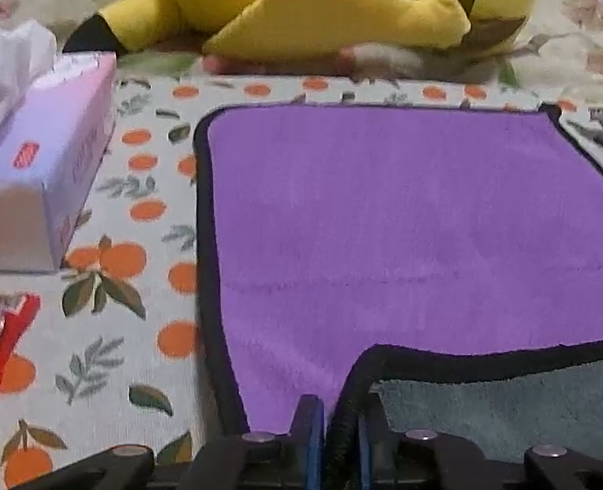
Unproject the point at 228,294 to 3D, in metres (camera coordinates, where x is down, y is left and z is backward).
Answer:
(0.023, 0.034, -0.273)

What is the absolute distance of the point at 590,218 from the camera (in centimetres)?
35.3

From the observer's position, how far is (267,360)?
0.24 m

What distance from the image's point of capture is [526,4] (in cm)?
54.7

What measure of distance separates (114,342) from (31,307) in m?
0.05

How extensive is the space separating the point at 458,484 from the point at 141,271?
9.06 inches

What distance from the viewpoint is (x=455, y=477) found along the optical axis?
8.4 cm

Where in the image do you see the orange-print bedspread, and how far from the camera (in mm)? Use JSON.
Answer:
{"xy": [118, 310], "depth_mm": 265}

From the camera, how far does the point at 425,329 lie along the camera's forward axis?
0.27 metres

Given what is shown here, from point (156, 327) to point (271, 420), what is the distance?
7.4 cm

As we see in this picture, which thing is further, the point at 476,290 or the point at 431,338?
the point at 476,290

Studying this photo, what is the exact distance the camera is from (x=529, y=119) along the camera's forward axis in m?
0.46

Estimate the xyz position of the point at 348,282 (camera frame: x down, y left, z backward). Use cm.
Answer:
(1.8, -2.3, -28.7)

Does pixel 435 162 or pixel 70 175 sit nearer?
pixel 70 175

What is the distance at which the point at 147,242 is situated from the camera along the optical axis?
30.3 centimetres

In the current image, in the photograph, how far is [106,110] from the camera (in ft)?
1.17

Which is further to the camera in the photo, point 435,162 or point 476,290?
point 435,162

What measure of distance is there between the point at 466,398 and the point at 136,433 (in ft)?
0.41
